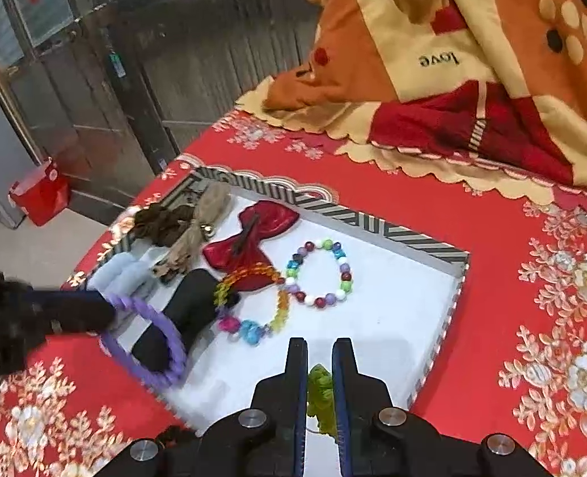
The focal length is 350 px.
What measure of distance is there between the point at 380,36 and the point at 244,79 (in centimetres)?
51.1

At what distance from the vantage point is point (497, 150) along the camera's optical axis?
0.372m

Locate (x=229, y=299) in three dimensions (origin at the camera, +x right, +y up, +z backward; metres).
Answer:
(-0.056, -0.053, -0.302)

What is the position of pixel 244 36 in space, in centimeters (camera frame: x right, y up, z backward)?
(-12.6, 50.0, -75.5)

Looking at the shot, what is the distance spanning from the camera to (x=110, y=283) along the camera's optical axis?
0.317 m

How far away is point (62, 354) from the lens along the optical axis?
1.033 ft

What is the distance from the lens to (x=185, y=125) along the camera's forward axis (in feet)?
3.713

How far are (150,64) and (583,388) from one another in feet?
4.152

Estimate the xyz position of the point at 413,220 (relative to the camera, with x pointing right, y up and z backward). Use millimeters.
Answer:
(124, 20, -348)

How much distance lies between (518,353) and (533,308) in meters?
0.049

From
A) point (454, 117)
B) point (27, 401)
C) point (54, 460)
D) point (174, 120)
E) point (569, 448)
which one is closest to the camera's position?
point (569, 448)

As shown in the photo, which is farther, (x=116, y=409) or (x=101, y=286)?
(x=101, y=286)

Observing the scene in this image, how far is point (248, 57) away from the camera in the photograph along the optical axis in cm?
80.0

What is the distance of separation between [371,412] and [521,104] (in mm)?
452

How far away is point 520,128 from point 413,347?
0.339 m

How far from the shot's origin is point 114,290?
1.026 feet

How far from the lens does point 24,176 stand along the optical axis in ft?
6.730

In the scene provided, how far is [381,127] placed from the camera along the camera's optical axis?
1.419 ft

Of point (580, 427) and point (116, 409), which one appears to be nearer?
point (580, 427)

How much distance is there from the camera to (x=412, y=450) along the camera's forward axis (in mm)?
62

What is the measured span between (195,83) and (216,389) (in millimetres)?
943

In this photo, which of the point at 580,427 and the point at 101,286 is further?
the point at 101,286

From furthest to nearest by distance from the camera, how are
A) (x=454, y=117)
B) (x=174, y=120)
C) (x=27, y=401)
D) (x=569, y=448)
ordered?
(x=174, y=120), (x=454, y=117), (x=27, y=401), (x=569, y=448)
